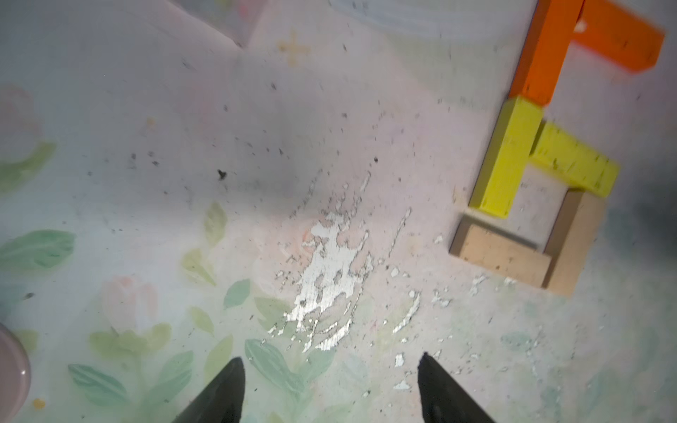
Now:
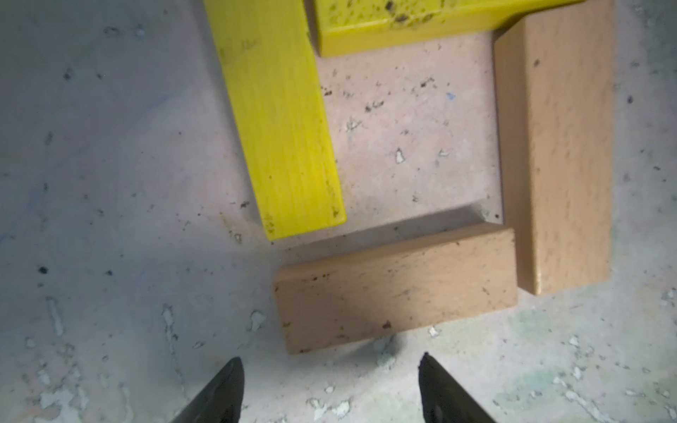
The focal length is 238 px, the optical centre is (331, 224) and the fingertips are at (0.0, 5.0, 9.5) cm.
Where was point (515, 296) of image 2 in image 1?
[542, 283]
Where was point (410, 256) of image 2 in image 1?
[517, 245]
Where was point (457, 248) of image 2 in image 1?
[532, 253]
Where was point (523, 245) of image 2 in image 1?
[551, 266]
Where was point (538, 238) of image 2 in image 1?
[556, 267]
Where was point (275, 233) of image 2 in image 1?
[484, 206]
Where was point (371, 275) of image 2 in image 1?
[503, 244]
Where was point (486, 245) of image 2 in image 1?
[541, 258]
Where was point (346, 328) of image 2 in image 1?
[485, 259]
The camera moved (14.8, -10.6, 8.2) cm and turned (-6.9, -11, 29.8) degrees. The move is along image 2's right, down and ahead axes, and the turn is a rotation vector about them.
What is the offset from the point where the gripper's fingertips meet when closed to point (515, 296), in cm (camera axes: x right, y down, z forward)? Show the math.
Match in image 1: (542, 283)
Lens distortion: small
With the camera's turn undone = (542, 283) rotated by (6.9, 11, -29.8) degrees = (636, 113)
Shift in y = 113 − 296 = -183 px
Pixels from centre = 113 − 224 = -111 px
Depth = (focal length × move down − pixels from centre × move ahead) ÷ shift = (238 × (-10.6) − (-111) × 8.2) ÷ (-183) = (-2522.8 − (-910.2)) ÷ (-183) = -1612.6 ÷ (-183) = 8.8 cm
Right of the camera ≈ 6.8 cm
Down from the camera ≈ 2.5 cm
Offset = (right, down, depth) − fingertips = (6.8, 2.5, 8.8) − (0.0, 5.0, 9.5) = (6.8, -2.5, -0.7) cm
Is that point where the fingertips would close? no
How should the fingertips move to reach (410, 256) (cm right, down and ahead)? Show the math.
Match in image 1: (517, 245)
Lens distortion: small
With the camera's turn undone = (517, 245) rotated by (6.9, 11, -29.8) degrees = (582, 89)
Shift in x = 582 − 410 = 172 px
Pixels from centre = 582 − 331 = 251 px
Depth = (focal length × move right − pixels from centre × move ahead) ÷ shift = (238 × 14.8 − 251 × 8.2) ÷ 172 = (3522.4 − 2058.2) ÷ 172 = 1464.2 ÷ 172 = 8.5 cm
Right of the camera = (x − centre x) × depth ÷ focal length = (410 − 331) × 8.5 ÷ 238 = 2.8 cm
Down from the camera = (y − centre y) × depth ÷ focal length = (256 − 224) × 8.5 ÷ 238 = 1.1 cm
Offset = (right, down, depth) − fingertips = (2.8, 1.1, 8.5) − (0.0, 5.0, 9.5) = (2.8, -3.9, -1.0) cm
Is that point where the fingertips would close? no
